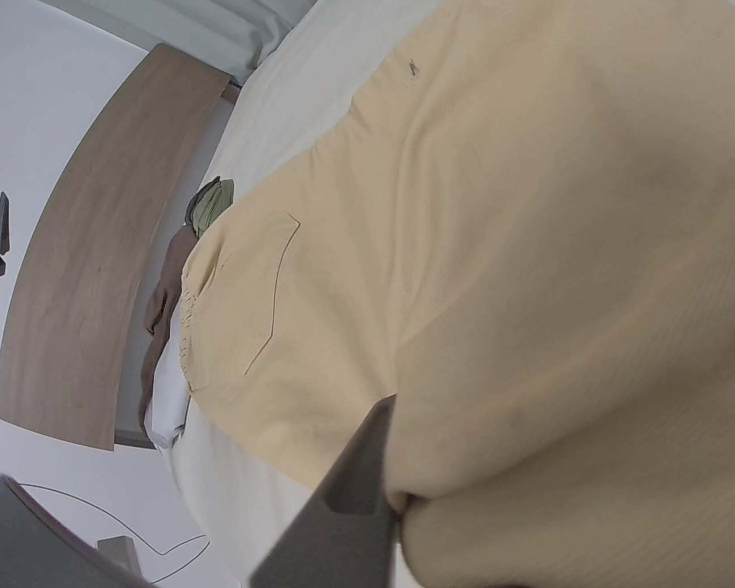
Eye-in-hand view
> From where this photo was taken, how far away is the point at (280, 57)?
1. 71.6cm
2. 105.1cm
1. 71.6cm
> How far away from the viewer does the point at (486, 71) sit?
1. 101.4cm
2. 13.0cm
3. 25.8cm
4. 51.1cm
2. 13.0cm
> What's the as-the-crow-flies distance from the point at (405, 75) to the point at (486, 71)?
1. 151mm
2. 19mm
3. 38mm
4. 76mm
4. 76mm
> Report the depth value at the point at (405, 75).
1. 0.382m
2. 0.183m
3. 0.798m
2. 0.183m
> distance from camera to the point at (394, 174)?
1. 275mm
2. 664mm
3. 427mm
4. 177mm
4. 177mm
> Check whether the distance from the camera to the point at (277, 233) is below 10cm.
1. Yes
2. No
2. No
